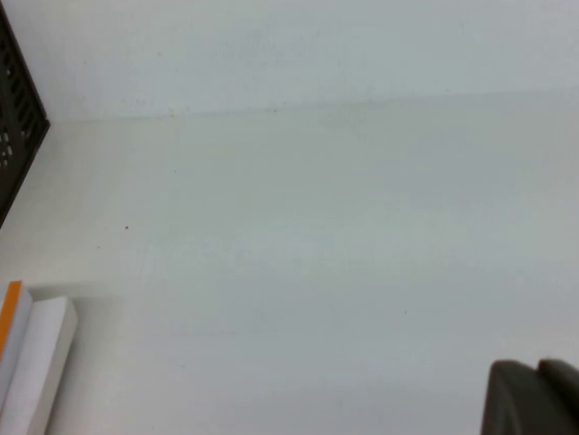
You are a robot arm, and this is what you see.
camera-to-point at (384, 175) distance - 49.9 cm
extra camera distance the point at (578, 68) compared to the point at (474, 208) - 9.9 cm
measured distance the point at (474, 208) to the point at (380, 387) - 17.2 cm
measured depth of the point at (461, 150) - 51.8 cm
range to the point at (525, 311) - 39.3 cm
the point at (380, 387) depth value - 35.7 cm
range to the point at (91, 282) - 43.0 cm
